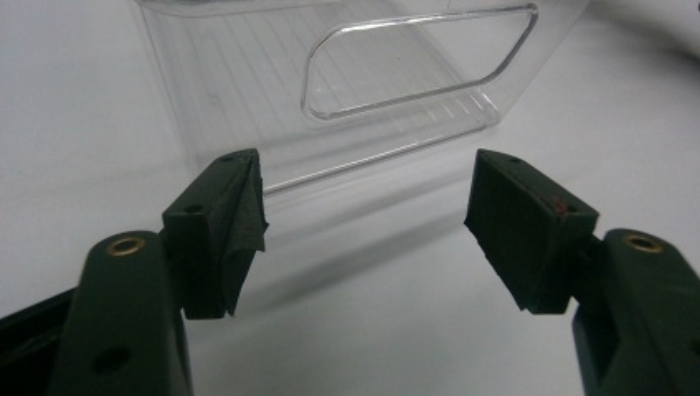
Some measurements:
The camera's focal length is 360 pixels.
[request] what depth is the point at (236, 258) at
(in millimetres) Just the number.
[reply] 87
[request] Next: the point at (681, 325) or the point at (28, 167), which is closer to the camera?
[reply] point at (681, 325)
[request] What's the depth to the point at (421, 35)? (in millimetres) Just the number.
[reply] 224
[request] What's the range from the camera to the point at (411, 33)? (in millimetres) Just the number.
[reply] 222
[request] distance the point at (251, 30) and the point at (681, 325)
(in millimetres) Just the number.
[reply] 206
